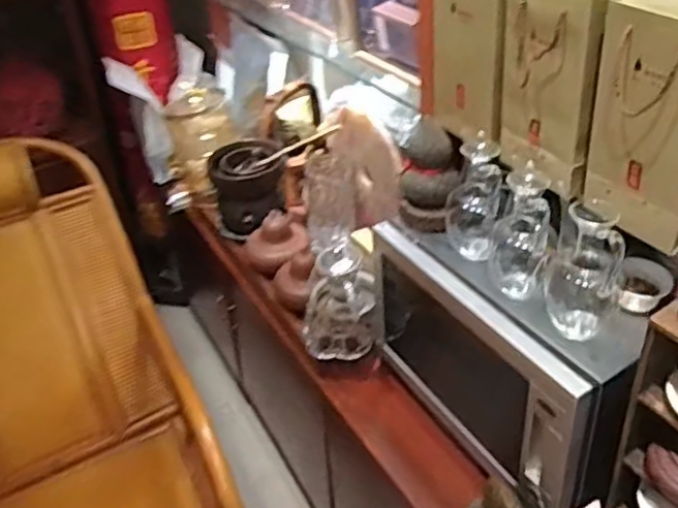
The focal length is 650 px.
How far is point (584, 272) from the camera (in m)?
0.755
